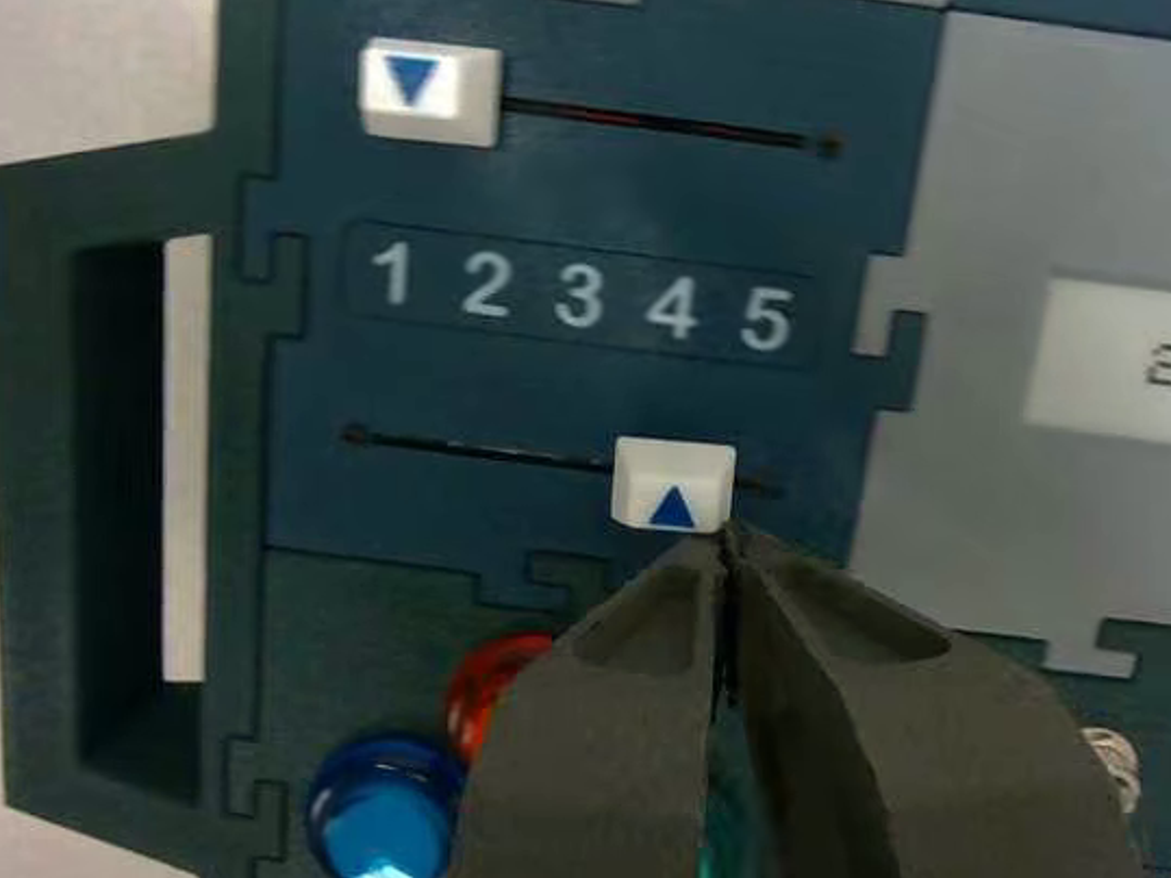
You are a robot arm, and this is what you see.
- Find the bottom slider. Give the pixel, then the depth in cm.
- (676,481), 13.9 centimeters
